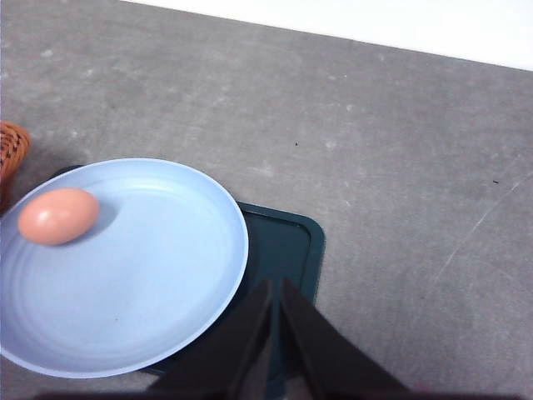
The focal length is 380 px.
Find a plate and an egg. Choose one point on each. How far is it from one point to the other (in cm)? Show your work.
Plate: at (104, 303), depth ≈ 28.8 cm
Egg: at (63, 212), depth ≈ 29.6 cm
Difference in the image plane ≈ 7.7 cm
Depth difference = 29.6 − 28.8 = 0.8 cm
Straight-line distance = √(difference in the image plane² + depth difference²) = √(7.7² + 0.8²) = 7.7 cm
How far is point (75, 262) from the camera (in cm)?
30.9
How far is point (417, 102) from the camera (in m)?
0.524
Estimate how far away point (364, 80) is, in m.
0.553
